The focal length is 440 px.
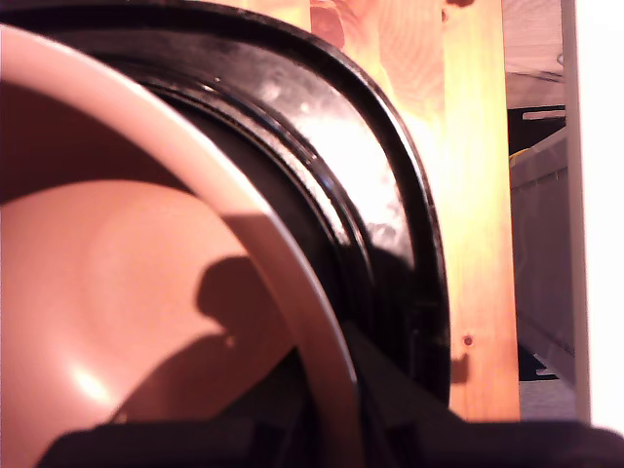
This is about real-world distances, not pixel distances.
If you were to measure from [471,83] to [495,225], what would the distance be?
0.356ft

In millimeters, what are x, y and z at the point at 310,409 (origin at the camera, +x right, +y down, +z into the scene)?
(-1, 39, 97)

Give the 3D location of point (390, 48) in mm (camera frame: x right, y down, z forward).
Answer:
(57, -140, 336)

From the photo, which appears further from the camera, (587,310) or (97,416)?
(587,310)

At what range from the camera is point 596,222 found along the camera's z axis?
315 millimetres

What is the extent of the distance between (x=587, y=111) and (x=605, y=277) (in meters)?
0.119

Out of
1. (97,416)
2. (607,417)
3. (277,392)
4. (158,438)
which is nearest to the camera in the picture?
(158,438)

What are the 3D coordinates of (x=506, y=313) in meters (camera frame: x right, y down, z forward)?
(0.141, 0.060, 0.327)

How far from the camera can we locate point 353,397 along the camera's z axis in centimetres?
9.3

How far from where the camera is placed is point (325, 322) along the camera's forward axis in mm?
89

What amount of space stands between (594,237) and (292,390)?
301 millimetres

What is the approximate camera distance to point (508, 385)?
0.325 m

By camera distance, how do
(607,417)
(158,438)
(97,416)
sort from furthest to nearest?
(607,417) → (97,416) → (158,438)

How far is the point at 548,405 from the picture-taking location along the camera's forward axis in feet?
3.561

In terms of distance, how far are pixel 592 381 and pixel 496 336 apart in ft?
0.224

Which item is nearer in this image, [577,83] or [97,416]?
[97,416]

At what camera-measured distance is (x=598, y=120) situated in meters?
0.318

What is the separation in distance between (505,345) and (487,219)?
9.3 cm

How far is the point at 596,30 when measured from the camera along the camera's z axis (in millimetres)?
320

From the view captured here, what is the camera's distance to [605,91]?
0.319 meters

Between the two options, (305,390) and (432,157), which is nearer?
(305,390)

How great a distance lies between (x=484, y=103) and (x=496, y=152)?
38 mm

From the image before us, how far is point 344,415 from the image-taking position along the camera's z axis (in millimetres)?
94
